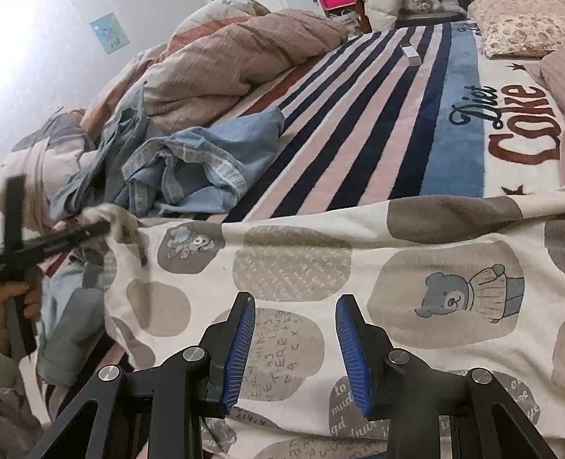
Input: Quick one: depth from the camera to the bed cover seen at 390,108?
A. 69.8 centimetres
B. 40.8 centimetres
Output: B.
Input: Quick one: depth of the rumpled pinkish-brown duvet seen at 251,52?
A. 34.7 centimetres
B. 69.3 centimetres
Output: B.
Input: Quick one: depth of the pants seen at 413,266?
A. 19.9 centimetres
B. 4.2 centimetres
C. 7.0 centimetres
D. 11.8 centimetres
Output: A.
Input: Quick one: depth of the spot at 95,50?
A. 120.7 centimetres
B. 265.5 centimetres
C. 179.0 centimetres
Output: C.
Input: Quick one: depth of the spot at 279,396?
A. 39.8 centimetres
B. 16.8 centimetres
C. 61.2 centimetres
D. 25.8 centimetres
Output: B.
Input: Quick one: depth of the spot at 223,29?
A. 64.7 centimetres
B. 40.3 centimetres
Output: A.
